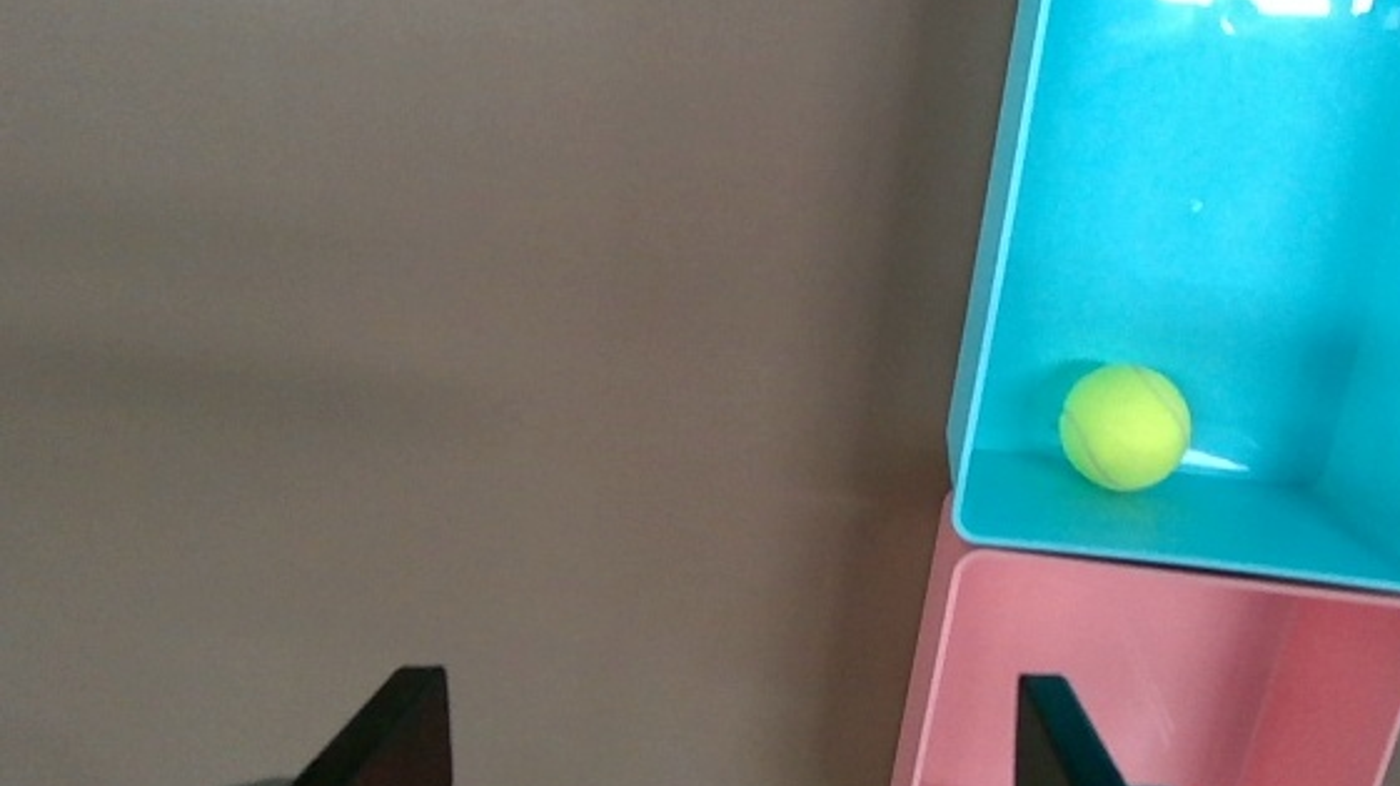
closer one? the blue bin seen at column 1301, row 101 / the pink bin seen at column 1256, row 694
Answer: The blue bin
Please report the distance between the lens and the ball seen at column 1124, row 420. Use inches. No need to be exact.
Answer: 19 in
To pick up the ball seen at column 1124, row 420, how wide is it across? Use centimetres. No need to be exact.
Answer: 6 cm
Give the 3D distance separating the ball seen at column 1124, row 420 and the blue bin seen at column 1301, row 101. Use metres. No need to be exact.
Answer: 0.19 m
